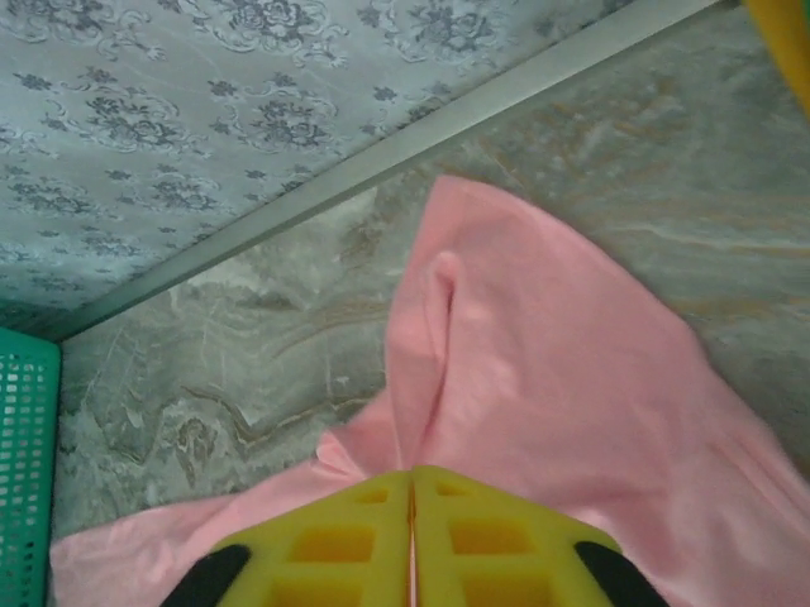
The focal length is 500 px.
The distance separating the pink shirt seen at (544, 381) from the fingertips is 135mm.
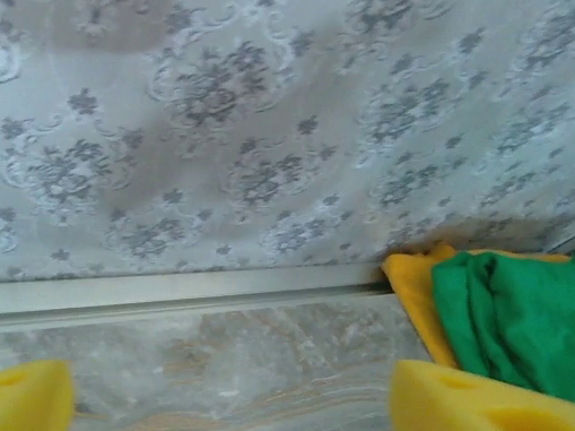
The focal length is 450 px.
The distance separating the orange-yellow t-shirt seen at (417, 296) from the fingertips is 334mm.
